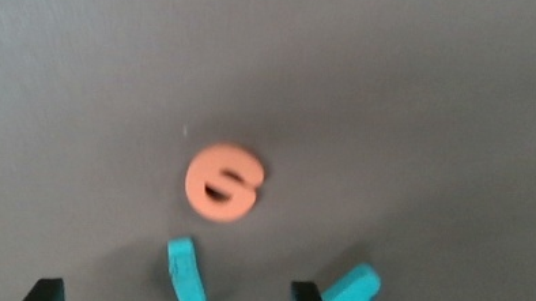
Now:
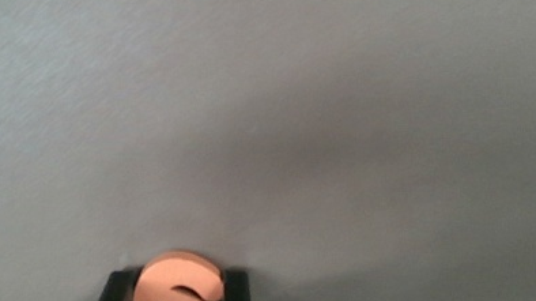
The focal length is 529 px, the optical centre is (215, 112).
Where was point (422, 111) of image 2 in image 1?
[437, 3]
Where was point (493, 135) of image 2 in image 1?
[495, 23]
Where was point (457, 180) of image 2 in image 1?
[465, 62]
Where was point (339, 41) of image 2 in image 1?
out of view
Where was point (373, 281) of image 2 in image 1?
[394, 148]
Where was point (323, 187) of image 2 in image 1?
[353, 69]
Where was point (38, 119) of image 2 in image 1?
[104, 13]
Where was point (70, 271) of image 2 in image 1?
[134, 147]
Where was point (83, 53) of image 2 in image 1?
out of view
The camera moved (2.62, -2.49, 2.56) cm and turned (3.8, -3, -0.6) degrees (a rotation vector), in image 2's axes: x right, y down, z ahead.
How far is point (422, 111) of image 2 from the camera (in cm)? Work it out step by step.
Same point in image 1: (437, 3)
Lens distortion: small
Corrected for the turn = (437, 3) rotated by (-3.8, 3, 0.6) degrees = (469, 39)
Disparity in y = 39 - 111 = -72 px
Pixels from centre = 39 - 112 = -73 px
Depth = (focal length × move down - pixels from centre × move ahead) / disparity = (529 × (-2.49) - (-73) × 2.56) / (-72) = (-1317.21 - (-186.88)) / (-72) = -1130.33 / (-72) = 15.7 cm
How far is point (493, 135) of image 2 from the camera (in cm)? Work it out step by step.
Same point in image 1: (495, 23)
Lens distortion: small
Corrected for the turn = (495, 23) rotated by (-3.8, 3, 0.6) degrees = (530, 60)
Disparity in y = 60 - 135 = -75 px
Pixels from centre = 60 - 112 = -52 px
Depth = (focal length × move down - pixels from centre × move ahead) / disparity = (529 × (-2.49) - (-52) × 2.56) / (-75) = (-1317.21 - (-133.12)) / (-75) = -1184.09 / (-75) = 15.8 cm
